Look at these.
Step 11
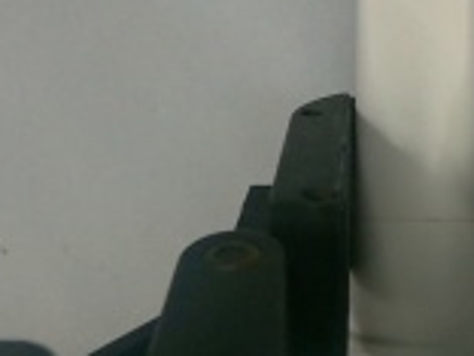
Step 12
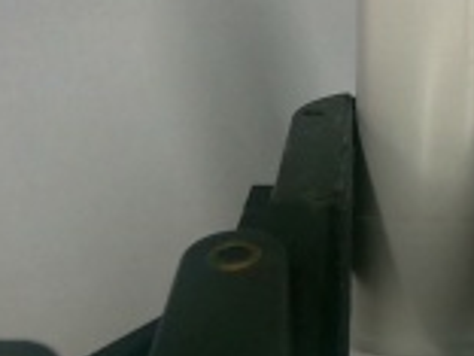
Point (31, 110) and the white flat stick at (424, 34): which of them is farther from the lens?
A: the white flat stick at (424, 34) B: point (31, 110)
B
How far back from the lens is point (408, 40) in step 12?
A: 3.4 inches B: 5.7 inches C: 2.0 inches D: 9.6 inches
A
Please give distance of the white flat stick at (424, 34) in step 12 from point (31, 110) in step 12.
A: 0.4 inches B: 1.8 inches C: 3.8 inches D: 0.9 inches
C
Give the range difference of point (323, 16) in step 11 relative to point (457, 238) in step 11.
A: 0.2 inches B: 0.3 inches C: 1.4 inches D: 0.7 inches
C
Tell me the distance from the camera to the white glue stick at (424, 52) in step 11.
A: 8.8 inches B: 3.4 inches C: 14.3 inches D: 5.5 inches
B
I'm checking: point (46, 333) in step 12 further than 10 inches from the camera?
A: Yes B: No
B
